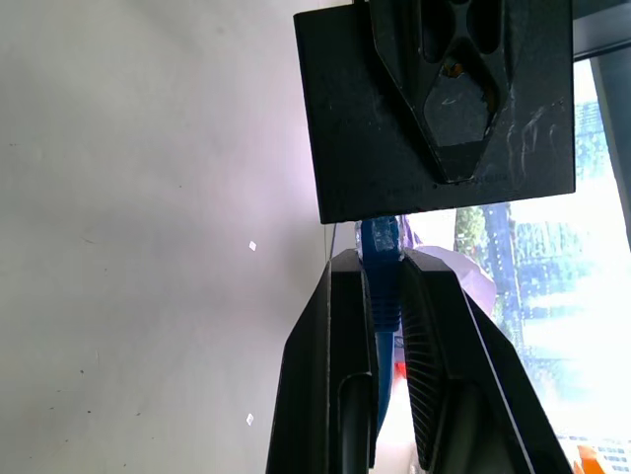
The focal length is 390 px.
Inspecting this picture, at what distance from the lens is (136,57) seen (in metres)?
0.159

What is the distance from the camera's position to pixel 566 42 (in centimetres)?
7.4

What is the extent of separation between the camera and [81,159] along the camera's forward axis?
0.134m

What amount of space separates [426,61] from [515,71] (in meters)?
0.018

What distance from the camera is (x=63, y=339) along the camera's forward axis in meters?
0.132

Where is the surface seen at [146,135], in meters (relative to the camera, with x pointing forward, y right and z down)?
(0.158, -0.067, -0.041)

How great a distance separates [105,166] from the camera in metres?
0.142

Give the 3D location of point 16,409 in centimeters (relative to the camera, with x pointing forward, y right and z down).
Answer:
(11.8, -9.0, 5.3)

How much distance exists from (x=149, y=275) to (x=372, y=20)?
0.128m

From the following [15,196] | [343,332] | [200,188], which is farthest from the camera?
[200,188]

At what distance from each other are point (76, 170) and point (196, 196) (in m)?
0.056

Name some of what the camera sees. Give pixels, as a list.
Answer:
- blue Ethernet cable (381, 297)

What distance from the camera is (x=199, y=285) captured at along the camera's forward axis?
18.0 centimetres

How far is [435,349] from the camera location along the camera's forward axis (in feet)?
0.210

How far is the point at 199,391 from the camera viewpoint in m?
0.185

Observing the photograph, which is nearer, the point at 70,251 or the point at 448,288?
the point at 448,288

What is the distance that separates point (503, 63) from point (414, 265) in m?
0.041

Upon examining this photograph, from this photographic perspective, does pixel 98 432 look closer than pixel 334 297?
No
